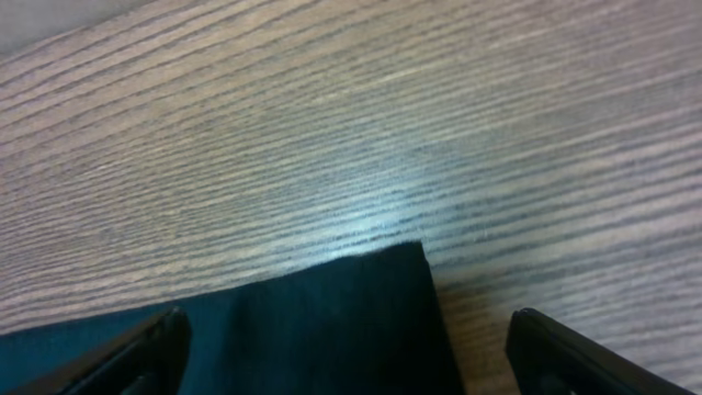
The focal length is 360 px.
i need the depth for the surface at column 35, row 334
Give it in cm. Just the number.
14.1
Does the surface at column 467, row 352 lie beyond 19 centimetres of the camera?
no
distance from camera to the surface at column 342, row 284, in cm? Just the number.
12.6
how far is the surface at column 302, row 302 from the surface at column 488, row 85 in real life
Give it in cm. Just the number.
10.7
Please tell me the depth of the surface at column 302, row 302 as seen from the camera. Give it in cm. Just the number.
12.7
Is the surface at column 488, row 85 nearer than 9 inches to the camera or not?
yes
